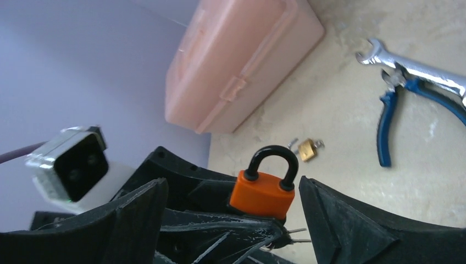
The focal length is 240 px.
Taking error as where the robot ended minus where it should be, in image x increasing rightward: if it should be at the wrench located at (449, 81) but ended at the padlock located at (262, 194), is the error negative or positive?
Answer: Negative
Would the lens need a shorter focus distance for the wrench located at (449, 81) than for the padlock located at (262, 194)?
Answer: No
Suppose you tipped the photo onto its side so its top edge faced right. Which of the padlock located at (262, 194) or the wrench located at (449, 81) would sit nearer the left edge?
Answer: The padlock
To blur out the wrench located at (449, 81) for privacy, which half of the image should I blur, right or left?
Answer: Right
